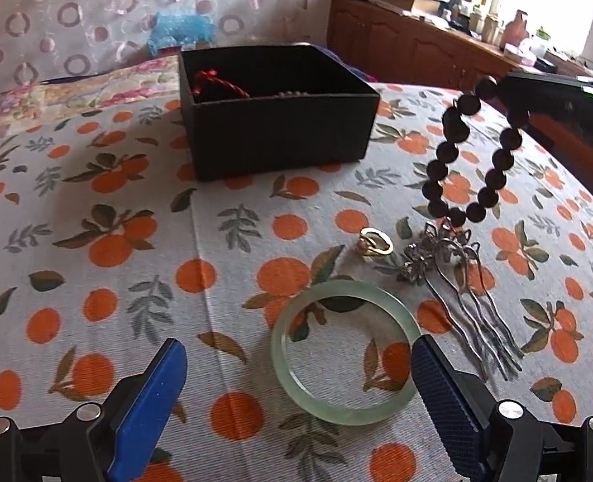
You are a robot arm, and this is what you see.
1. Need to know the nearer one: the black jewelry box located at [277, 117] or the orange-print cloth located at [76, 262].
orange-print cloth
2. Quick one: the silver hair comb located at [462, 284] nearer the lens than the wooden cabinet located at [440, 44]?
Yes
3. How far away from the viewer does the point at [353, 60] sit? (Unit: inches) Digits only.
75.6
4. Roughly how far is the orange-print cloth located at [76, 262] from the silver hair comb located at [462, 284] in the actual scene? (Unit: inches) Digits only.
8.8
